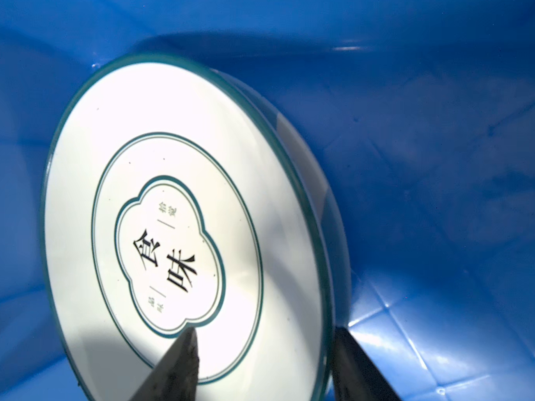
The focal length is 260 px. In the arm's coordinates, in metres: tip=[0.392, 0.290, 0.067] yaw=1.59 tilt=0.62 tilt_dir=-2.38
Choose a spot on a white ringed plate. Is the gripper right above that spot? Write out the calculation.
White ringed plate: pixel (169, 228)
Where the gripper would land: (279, 322)
Gap right in the image ≈ -0.066 m
Gap up in the image ≈ 0.031 m
Image right, in the arm's axes = (cos(yaw), sin(yaw)) = (cos(1.59), sin(1.59)) = (-0.019, 1.000)
Image up, in the arm's axes = (-sin(yaw), cos(yaw)) = (-1.000, -0.019)
Move = gap right * image right + gap up * image up = -0.066 * (-0.019, 1.000) + 0.031 * (-1.000, -0.019) = (-0.030, -0.067) m
Target = tip + move = (0.392, 0.290) + (-0.030, -0.067) = (0.362, 0.223) m
Distance to move = sqrt((-0.030)^2 + (-0.067)^2) = 0.073 m
Lined up (within 0.02 m)? 0.073 >= 0.02, so no
